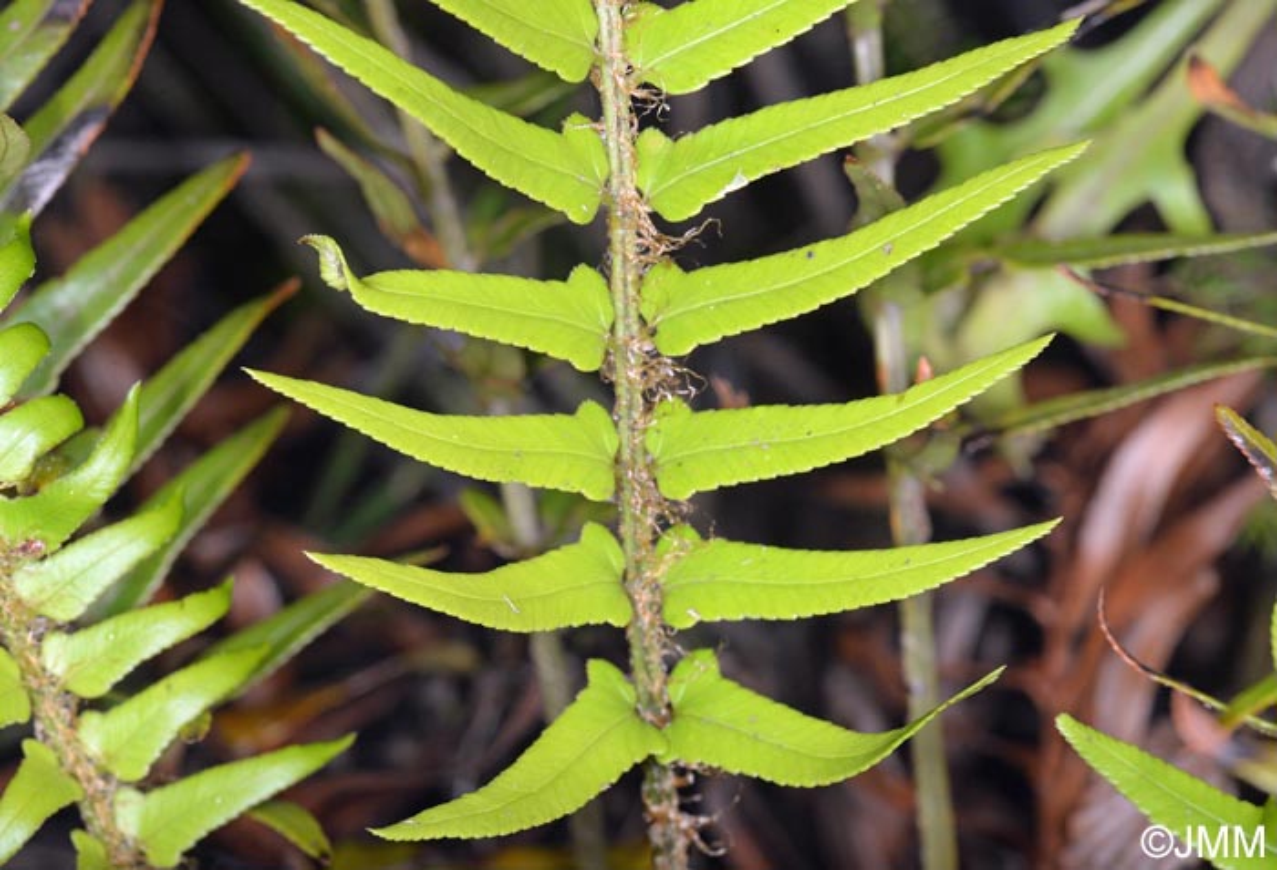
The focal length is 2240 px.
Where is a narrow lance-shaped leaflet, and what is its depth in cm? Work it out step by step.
Pixel: (814, 124)
Edge pixels: (643, 186), (1073, 30)
Apparent size = sqrt((1073 - 643)^2 + (186 - 30)^2) = 457 px
Real size ≈ 5.0 cm
Depth = focal length * real size / apparent size = 2240 * 5.0 / 457 = 24.5 cm
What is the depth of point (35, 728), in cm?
25.9
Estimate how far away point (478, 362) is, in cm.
31.7
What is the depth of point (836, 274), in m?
0.24
